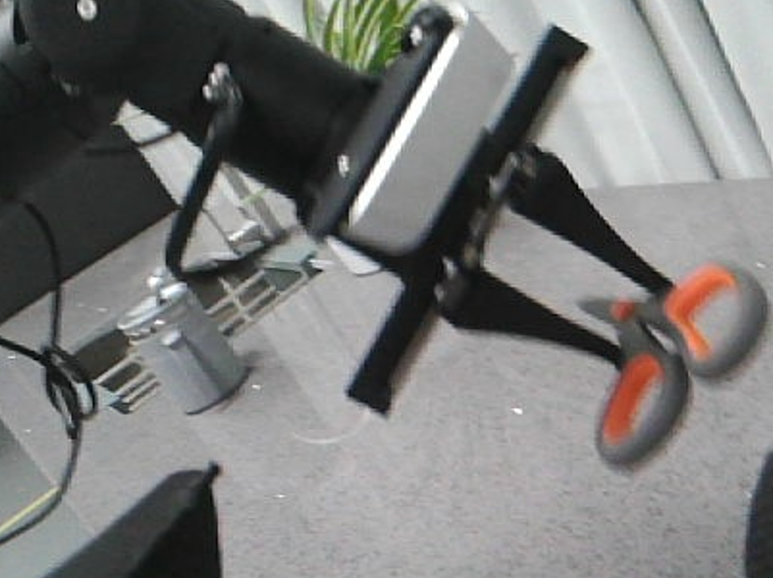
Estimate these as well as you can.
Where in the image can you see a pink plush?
Not in view
